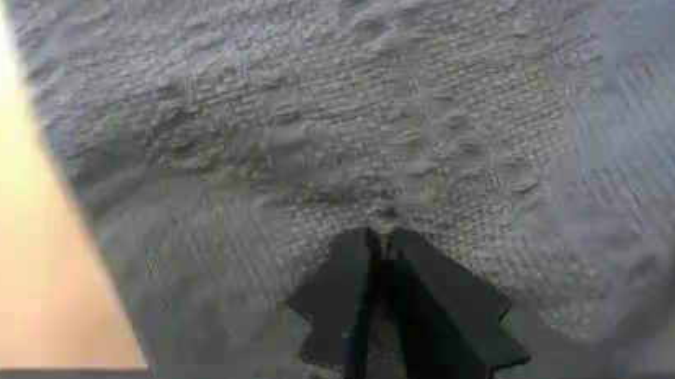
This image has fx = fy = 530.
The camera sees the surface at (348, 90) at a depth of 11.8 centimeters.
Comparing the surface at (319, 301) and the surface at (375, 356), the smaller distance from the camera belongs to the surface at (319, 301).
The distance from the camera to the surface at (507, 347) is 6.4 centimeters.
distance from the surface at (419, 360) to the surface at (327, 283) is roughly 2.0 centimeters
The segment joining the surface at (348, 90) and the surface at (375, 356) has a length of 5.7 centimeters.
